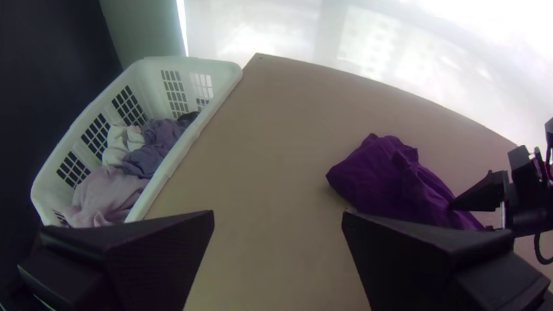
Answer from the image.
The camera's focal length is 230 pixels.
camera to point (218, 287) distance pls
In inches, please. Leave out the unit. 10.3
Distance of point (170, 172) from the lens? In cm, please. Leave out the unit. 35.6
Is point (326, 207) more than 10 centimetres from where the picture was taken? yep
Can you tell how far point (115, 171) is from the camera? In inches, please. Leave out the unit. 17.9
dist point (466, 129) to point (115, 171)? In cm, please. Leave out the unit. 91.3
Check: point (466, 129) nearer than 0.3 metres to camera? nope
